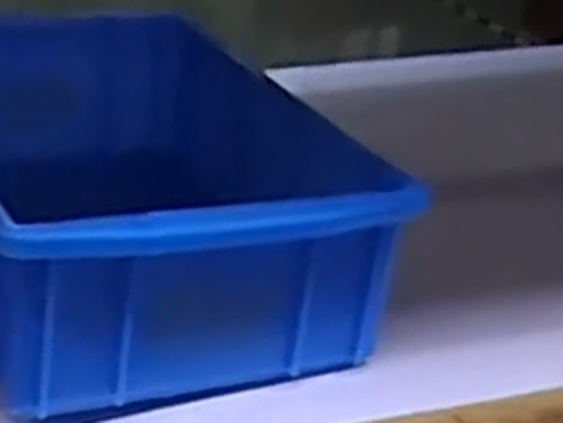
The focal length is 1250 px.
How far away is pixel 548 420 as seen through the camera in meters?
0.404

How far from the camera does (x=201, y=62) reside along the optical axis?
1.658 feet

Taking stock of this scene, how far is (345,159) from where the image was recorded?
0.415m

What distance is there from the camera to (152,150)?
0.518 meters

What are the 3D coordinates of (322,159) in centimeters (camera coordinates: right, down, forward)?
(1.4, -1.8, 42.6)

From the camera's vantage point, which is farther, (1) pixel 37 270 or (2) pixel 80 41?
(2) pixel 80 41

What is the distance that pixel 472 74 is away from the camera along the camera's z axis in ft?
2.766

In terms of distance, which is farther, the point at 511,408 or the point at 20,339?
the point at 511,408

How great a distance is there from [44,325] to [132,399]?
3.9 cm

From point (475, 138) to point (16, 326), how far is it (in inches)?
23.05

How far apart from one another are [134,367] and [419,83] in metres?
0.575

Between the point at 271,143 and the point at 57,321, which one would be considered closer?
the point at 57,321

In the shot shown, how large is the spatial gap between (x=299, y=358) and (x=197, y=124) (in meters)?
0.150

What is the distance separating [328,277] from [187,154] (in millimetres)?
146

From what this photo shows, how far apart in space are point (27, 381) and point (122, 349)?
2.8cm

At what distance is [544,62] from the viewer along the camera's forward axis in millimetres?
769

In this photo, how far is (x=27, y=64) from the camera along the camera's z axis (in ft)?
1.661

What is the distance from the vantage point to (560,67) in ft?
2.483

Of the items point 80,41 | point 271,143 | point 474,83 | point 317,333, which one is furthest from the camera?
point 474,83

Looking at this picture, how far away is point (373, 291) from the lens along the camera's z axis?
0.388m

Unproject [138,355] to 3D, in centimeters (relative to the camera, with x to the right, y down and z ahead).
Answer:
(-4.1, 4.1, 35.4)

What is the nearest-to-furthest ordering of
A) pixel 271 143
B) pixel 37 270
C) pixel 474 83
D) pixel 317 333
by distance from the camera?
1. pixel 37 270
2. pixel 317 333
3. pixel 271 143
4. pixel 474 83

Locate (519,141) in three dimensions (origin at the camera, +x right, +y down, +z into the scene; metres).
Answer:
(0.161, -0.047, 0.844)
